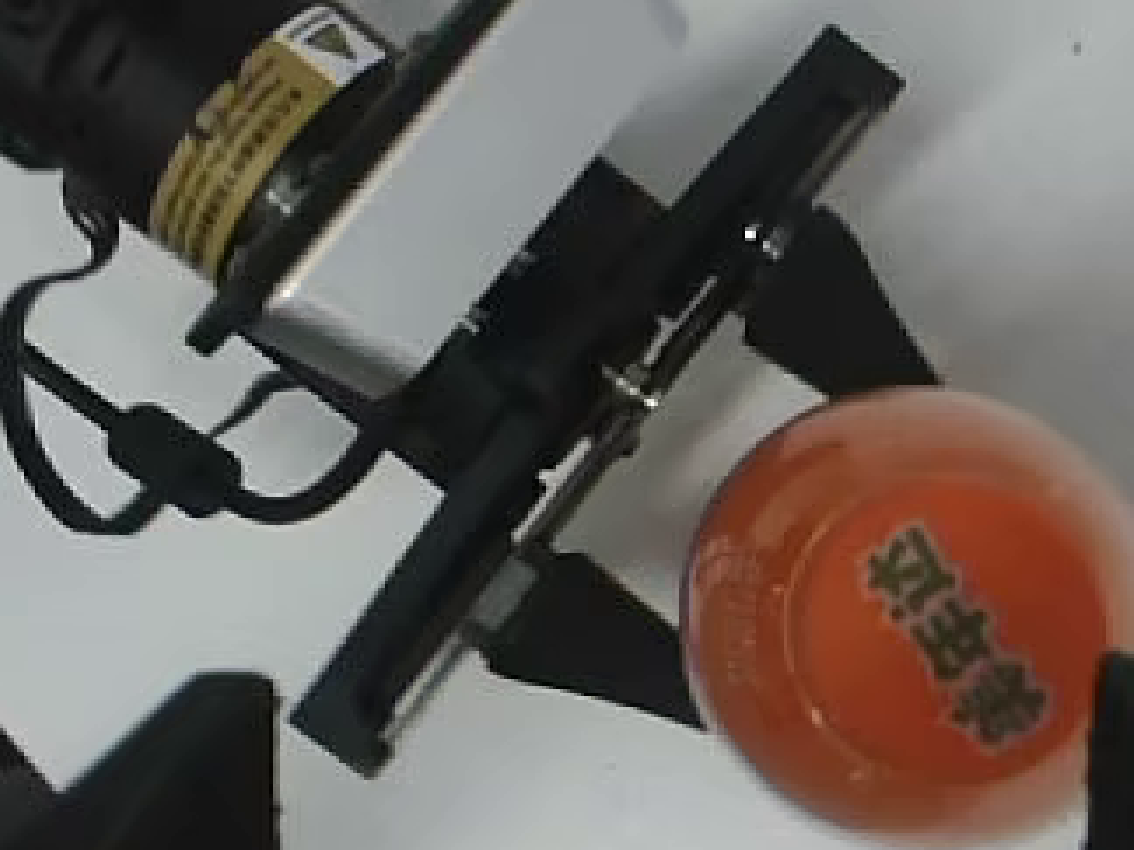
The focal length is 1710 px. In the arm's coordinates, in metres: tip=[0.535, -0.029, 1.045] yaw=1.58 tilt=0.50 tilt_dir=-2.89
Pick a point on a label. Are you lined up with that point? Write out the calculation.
Label: at (253, 117)
Going straight down, the gripper lands at: (750, 721)
Error right in the image ≈ -0.090 m
Error up in the image ≈ 0.089 m
Image right, in the arm's axes = (cos(yaw), sin(yaw)) = (cos(1.58), sin(1.58)) = (-0.009, 1.000)
Image up, in the arm's axes = (-sin(yaw), cos(yaw)) = (-1.000, -0.009)
Move = error right × image right + error up × image up = -0.090 × (-0.009, 1.000) + 0.089 × (-1.000, -0.009) = (-0.088, -0.091) m
Target = tip + move = (0.535, -0.029) + (-0.088, -0.091) = (0.447, -0.120) m
Distance to move = √((-0.088)² + (-0.091)²) = 0.127 m
Lined up (within 0.02 m)? 0.127 ≥ 0.02, so no
